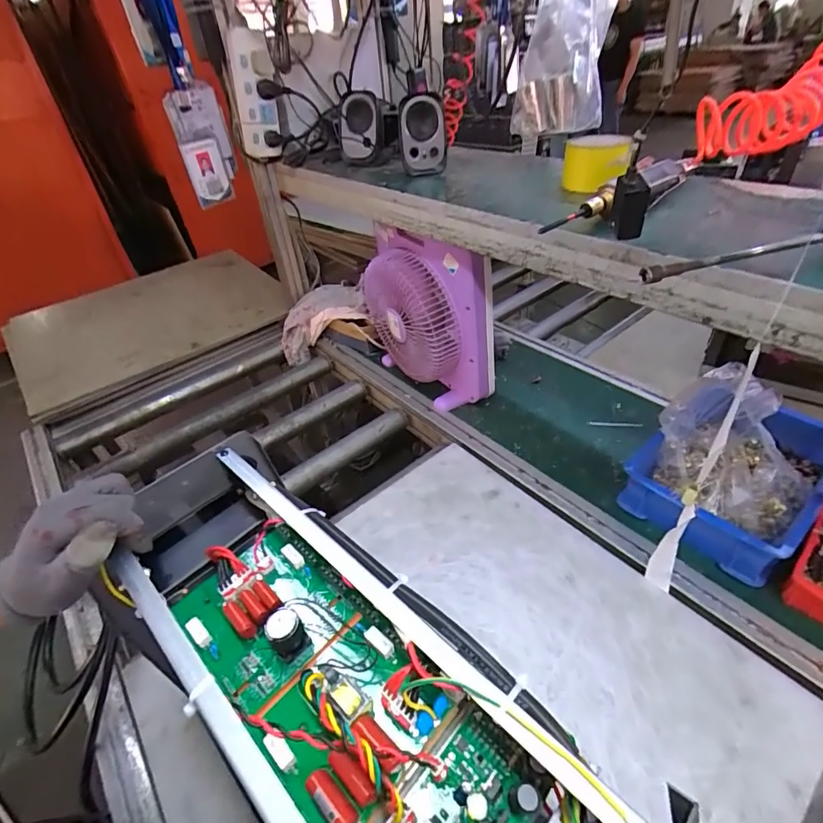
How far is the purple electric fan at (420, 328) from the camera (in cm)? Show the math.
Edges: (437, 240), (437, 410)
Physical span: about 33.9 cm
Span in the image = 410 - 240 = 170 px
Focal length: about 450 px
Depth = focal length * physical span / span in the image = 450 * 33.9 / 170 = 89.7 cm
